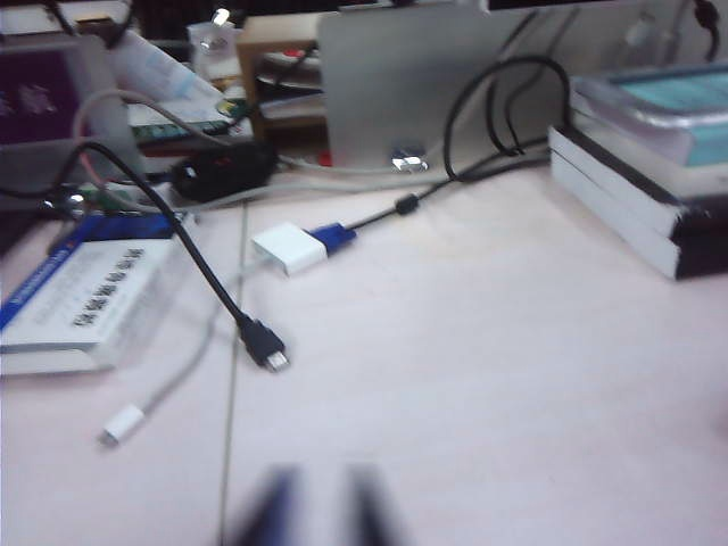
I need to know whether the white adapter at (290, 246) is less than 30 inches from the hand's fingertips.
Yes.

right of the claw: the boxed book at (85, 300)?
No.

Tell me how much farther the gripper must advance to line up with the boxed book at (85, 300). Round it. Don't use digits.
Ten inches.

